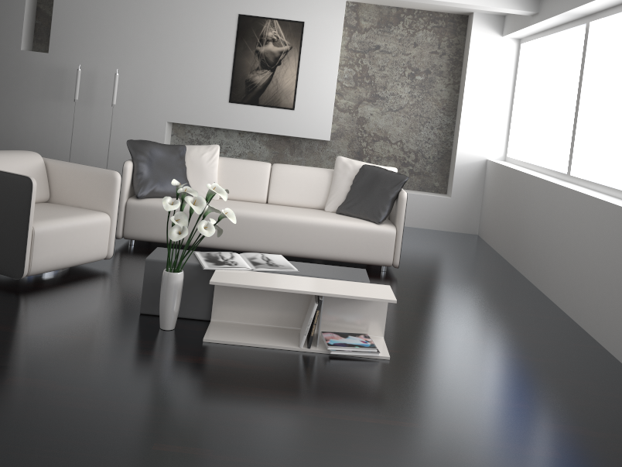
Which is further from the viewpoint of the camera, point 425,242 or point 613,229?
point 425,242

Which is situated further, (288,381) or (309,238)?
(309,238)

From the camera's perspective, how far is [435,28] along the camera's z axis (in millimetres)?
7650

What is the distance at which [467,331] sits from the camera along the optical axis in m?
4.27

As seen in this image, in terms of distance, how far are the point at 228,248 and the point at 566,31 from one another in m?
3.61

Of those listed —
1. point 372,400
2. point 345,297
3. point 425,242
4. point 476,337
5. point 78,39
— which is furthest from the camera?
point 78,39

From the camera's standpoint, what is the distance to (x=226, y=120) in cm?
764

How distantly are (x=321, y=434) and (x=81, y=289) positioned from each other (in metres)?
2.09

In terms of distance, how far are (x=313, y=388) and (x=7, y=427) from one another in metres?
1.26

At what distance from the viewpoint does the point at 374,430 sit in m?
2.89

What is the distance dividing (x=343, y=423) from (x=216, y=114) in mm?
5297

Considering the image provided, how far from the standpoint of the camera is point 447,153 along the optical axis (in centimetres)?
792

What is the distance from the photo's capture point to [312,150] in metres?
7.96

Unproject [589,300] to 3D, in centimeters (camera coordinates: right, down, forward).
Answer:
(183, 44, 452)

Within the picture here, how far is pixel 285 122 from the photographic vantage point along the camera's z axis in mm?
7628

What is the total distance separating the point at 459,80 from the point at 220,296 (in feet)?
16.2

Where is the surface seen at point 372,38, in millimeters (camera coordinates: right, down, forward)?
(714, -2257, 7691)

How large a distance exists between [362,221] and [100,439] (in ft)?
10.5

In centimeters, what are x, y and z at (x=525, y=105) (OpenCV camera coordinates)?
(243, -143, 751)

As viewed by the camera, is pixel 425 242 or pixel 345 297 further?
pixel 425 242

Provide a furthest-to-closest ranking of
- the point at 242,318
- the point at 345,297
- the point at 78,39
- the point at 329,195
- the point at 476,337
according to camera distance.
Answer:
the point at 78,39 > the point at 329,195 > the point at 476,337 > the point at 242,318 > the point at 345,297

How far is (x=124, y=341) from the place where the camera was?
3.53 meters

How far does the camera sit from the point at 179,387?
3088 millimetres
